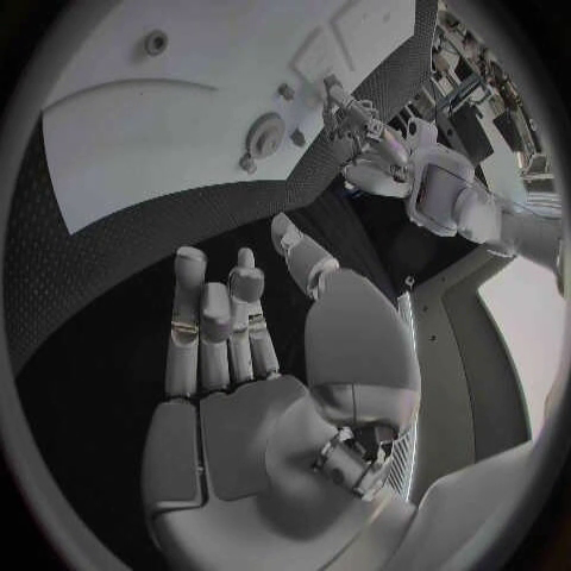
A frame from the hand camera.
* **measured depth of pixel (278, 154):** 25 centimeters.
* **depth to pixel (245, 183):** 26 centimeters.
* **measured distance pixel (278, 154) to pixel (245, 183):** 7 centimeters.
* **farther object (pixel (407, 238) | pixel (194, 238)):** Pixel (407, 238).
* **range to pixel (311, 176):** 44 centimeters.
